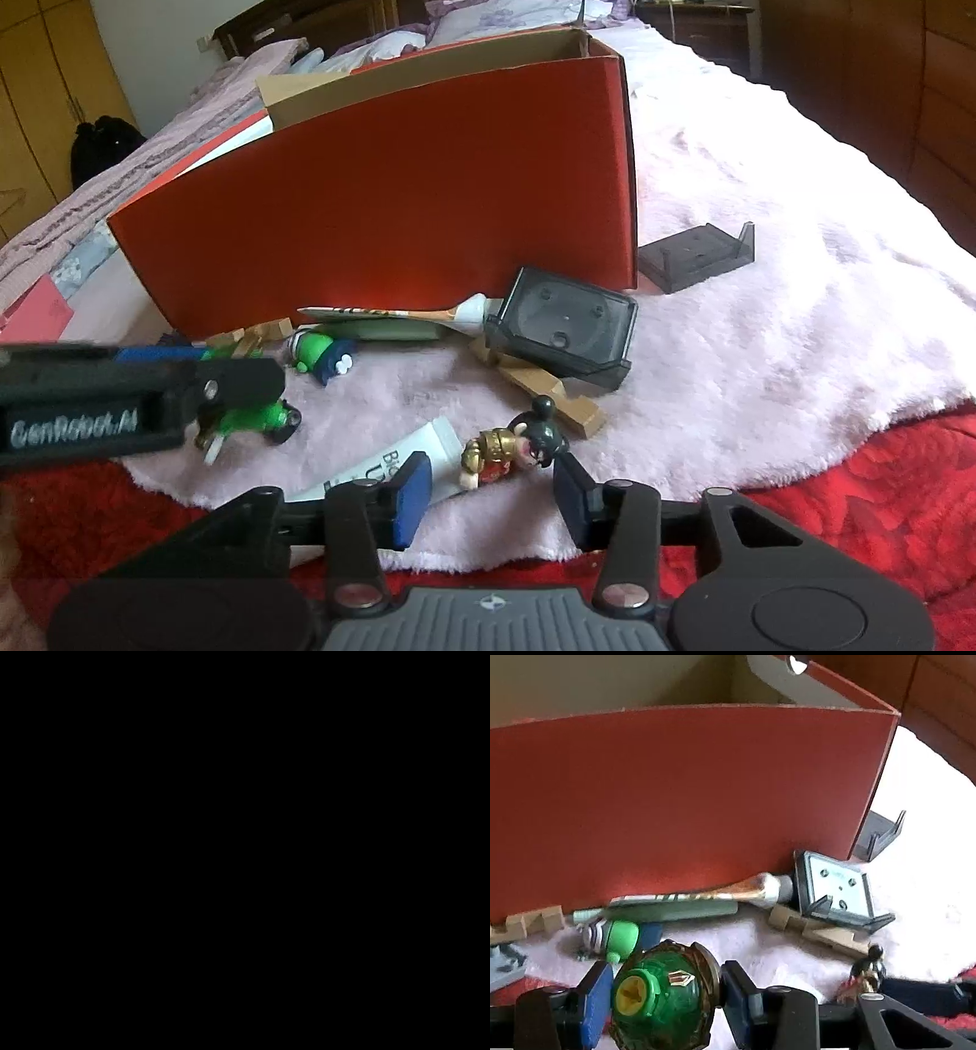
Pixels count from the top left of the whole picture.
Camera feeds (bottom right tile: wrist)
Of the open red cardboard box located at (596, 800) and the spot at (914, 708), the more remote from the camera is the spot at (914, 708).
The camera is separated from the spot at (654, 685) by forty-one centimetres.
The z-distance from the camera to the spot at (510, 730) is sixteen centimetres.
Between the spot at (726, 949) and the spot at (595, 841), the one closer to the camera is the spot at (595, 841).
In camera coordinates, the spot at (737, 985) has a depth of twelve centimetres.
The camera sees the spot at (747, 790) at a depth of twenty-three centimetres.
